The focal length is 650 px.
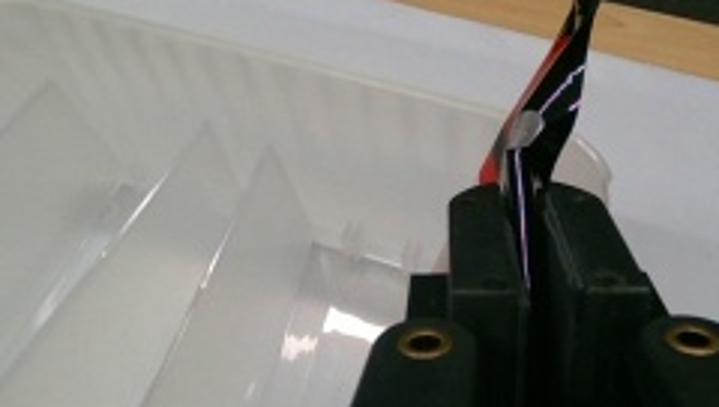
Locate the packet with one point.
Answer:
(546,94)

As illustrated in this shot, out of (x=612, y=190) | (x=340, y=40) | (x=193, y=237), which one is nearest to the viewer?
(x=193, y=237)

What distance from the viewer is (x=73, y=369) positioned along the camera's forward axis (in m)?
0.214

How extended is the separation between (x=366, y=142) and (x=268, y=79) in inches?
1.49

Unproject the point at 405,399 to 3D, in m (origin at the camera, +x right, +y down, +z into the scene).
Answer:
(0.005, 0.018, 0.062)

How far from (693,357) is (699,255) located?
0.219 m

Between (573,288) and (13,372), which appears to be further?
(13,372)

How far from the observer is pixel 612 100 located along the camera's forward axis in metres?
0.307

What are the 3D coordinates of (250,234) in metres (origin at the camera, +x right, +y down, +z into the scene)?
(-0.035, 0.010, 0.226)

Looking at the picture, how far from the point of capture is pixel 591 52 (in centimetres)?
32.8

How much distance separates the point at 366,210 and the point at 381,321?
0.043 metres

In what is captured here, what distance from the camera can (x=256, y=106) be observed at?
23.3 centimetres

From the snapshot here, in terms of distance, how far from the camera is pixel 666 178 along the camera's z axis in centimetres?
27.7

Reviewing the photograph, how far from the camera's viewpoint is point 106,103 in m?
0.269

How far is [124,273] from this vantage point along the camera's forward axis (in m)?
0.224

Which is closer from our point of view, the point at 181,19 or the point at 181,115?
the point at 181,115

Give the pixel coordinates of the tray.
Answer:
(58,282)

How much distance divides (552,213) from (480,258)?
0.016 metres

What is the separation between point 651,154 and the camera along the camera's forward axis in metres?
0.286
